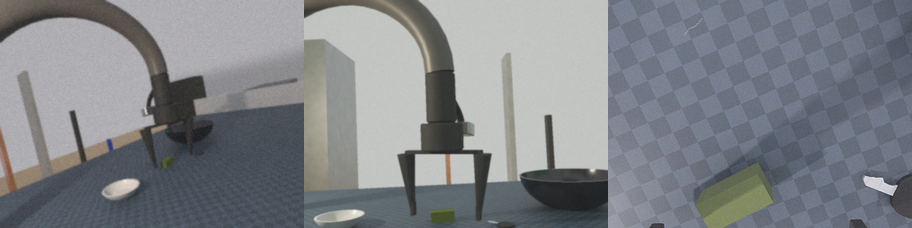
What is the distance between the camera and the block at pixel (735, 197)? In centimetres, please. -> 12.6 cm
is the key at pixel (895, 192) closer than 30 cm to the camera
Reply YES or NO. -> YES
What's the camera depth reading for the point at (838, 207)? In centimetres, please. -> 14.6 cm
What's the straight distance from the block at pixel (735, 197) over to the point at (704, 150)? In centimetres, please. -> 3.3 cm
Can you measure the point at (850, 5) to the key at pixel (895, 192)? In centimetres, please. -> 11.0 cm
Distance of the point at (716, 6) from the lens? In centimetres, please. -> 12.8 cm
